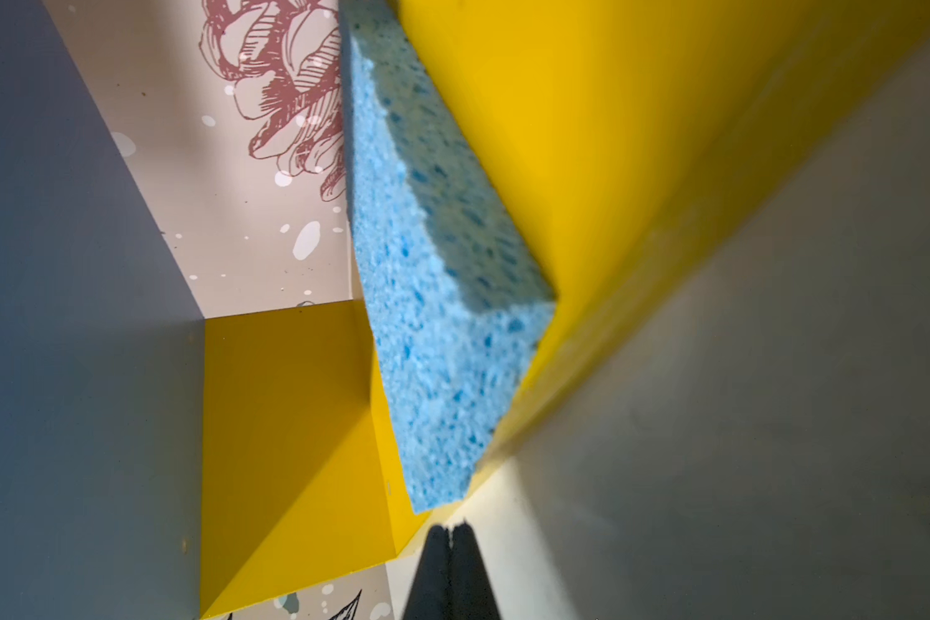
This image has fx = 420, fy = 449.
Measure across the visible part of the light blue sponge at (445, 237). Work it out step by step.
Actual size ≈ 9.8 cm
Edges: (399, 23), (490, 440)
Apparent size = √((490 − 399)² + (440 − 23)²) = 427 px
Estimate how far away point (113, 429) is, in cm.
18.0
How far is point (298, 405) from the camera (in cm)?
32.5
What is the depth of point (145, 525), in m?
0.195
